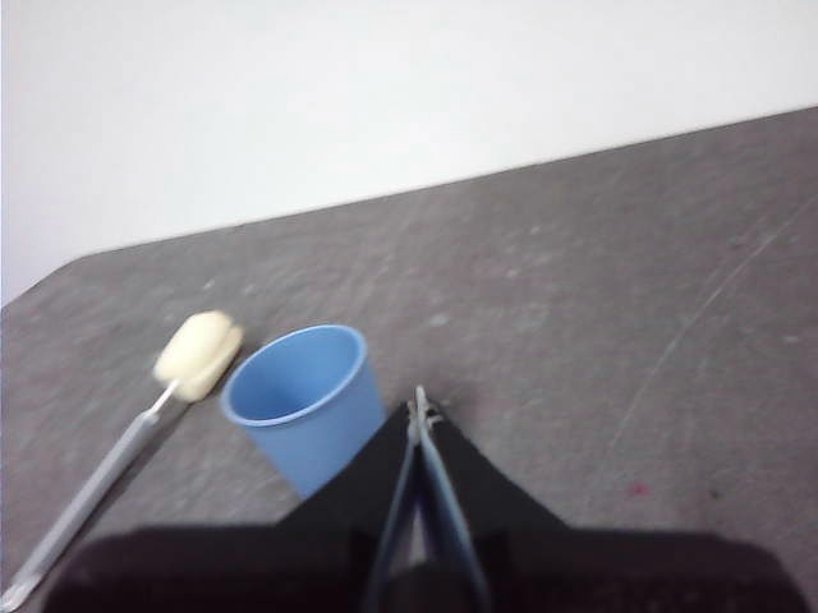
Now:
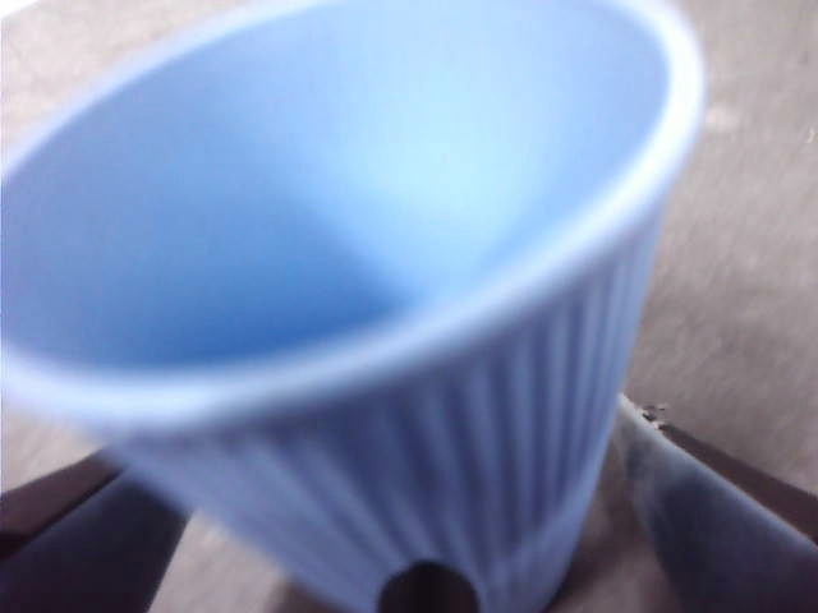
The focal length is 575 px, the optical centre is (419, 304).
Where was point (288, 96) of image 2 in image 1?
[274, 360]
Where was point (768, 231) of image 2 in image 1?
[462, 359]
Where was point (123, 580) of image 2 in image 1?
on the gripper
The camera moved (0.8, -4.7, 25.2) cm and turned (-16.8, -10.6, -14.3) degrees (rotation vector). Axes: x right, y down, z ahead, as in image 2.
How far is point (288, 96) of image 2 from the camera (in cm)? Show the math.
In image 1: (274, 360)
Lens distortion: small
Without the rotation = (274, 360) rotated by (16.8, 10.6, 14.3) degrees = (393, 167)
Parallax in x = 393 - 288 = 105 px
Pixels from centre = 393 - 419 = -26 px
Depth = (focal length * move right - pixels from centre * move ahead) / parallax = (575 * 0.8 - (-26) * 25.2) / 105 = (460 - (-655.2)) / 105 = 1115.2 / 105 = 10.6 cm
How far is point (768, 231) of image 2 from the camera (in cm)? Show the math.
In image 1: (462, 359)
Lens distortion: small
Without the rotation = (462, 359) rotated by (16.8, 10.6, 14.3) degrees = (578, 212)
Parallax in x = 578 - 768 = -190 px
Pixels from centre = 578 - 419 = 159 px
Depth = (focal length * move right - pixels from centre * move ahead) / parallax = (575 * 0.8 - 159 * 25.2) / (-190) = (460 - 4006.8) / (-190) = -3546.8 / (-190) = 18.7 cm
